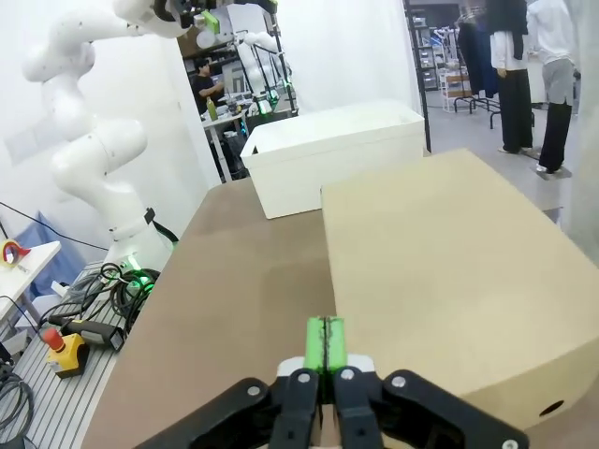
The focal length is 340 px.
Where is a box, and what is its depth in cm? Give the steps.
Position in the image: (292, 156)
Edges: (252, 176), (423, 133)
Span in pixels = √((423 - 252)² + (176 - 133)²) = 176 px
Real span ≈ 33.1 cm
Distance from the camera = focal length · real span / span in pixels = 340 · 33.1 / 176 = 63.9 cm
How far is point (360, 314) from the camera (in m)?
0.25
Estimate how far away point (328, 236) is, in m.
0.35
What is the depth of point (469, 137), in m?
3.40
